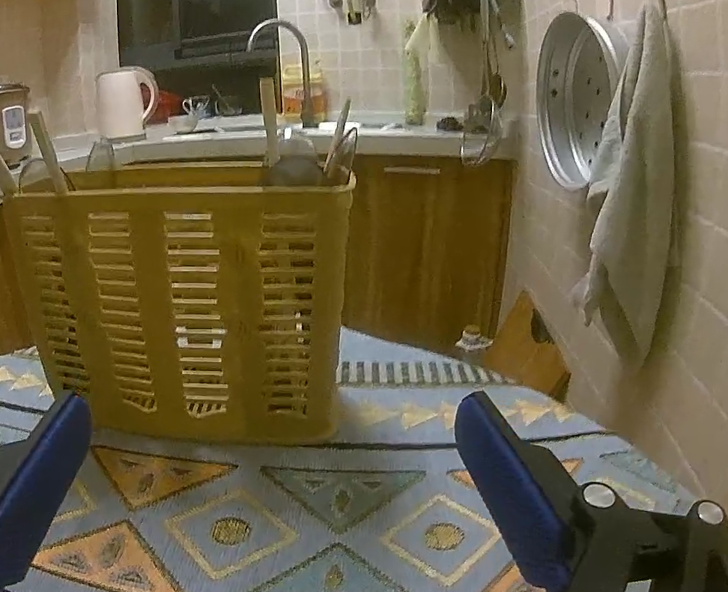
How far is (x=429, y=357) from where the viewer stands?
349 millimetres

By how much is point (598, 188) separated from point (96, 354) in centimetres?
51.0

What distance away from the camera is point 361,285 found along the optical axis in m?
1.263

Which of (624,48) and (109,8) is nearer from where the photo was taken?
(624,48)

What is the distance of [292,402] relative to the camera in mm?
243

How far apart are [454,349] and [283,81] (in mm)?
1092

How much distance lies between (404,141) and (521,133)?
29.4 centimetres

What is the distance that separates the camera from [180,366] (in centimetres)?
22.4

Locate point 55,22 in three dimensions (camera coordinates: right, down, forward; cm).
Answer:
(-111.3, -104.6, 121.9)

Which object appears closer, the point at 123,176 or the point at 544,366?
the point at 123,176

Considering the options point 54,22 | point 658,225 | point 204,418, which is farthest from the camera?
point 54,22

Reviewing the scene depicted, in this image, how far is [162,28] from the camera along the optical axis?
152.7 cm

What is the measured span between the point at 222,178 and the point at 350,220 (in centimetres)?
94.3

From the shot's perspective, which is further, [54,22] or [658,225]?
[54,22]

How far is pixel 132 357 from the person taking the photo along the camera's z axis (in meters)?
0.220

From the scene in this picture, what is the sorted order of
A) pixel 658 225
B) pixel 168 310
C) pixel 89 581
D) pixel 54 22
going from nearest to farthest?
pixel 89 581 < pixel 168 310 < pixel 658 225 < pixel 54 22

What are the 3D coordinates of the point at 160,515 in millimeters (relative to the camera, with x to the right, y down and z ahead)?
(-94, 110, 191)

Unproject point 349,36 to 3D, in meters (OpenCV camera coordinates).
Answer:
(-0.019, -0.944, 1.502)

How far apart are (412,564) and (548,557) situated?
0.136 metres

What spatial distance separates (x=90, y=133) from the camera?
4.593ft

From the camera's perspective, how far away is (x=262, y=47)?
1.536 meters

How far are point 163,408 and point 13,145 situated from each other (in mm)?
1205

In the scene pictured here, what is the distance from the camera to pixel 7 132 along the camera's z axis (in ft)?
3.018
